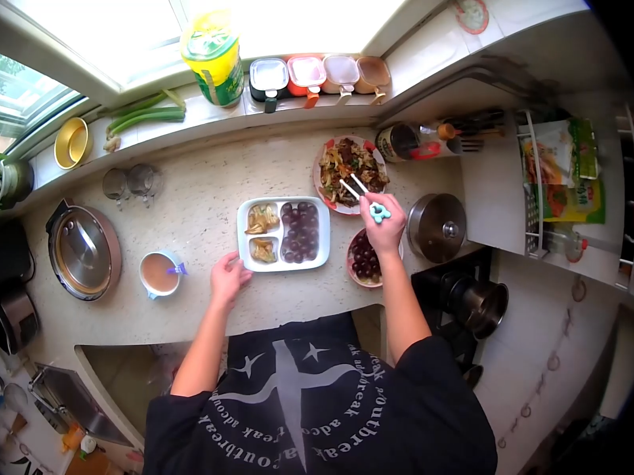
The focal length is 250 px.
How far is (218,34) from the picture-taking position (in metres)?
0.191

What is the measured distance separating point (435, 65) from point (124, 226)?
0.809m

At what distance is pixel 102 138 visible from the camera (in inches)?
13.56

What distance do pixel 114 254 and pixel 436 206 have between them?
916 mm

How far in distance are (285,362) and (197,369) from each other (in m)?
0.168

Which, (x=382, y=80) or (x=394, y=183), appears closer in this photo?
(x=382, y=80)

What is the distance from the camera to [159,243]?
55.4 centimetres

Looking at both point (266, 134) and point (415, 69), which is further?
point (266, 134)

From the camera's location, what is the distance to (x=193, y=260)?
1.919ft

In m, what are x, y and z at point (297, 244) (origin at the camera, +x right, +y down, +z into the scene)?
(-0.050, 0.019, 0.629)

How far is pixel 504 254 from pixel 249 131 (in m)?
1.023

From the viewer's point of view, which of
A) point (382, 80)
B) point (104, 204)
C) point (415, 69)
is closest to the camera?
point (415, 69)

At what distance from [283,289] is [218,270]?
19.7 centimetres

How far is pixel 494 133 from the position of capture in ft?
1.436

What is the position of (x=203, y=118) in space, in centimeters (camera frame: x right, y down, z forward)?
(-22.0, -23.7, 40.5)

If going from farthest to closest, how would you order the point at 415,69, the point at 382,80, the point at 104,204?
the point at 104,204
the point at 382,80
the point at 415,69

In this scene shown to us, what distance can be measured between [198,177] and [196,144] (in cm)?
9.0

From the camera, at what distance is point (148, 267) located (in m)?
0.508

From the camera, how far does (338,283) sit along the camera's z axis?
69.5cm

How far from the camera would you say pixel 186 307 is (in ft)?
1.945

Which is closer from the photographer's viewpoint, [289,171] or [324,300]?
[289,171]

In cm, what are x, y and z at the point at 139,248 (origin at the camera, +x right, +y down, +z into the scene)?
(-48.1, 3.4, 54.0)

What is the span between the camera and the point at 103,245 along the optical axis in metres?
0.500
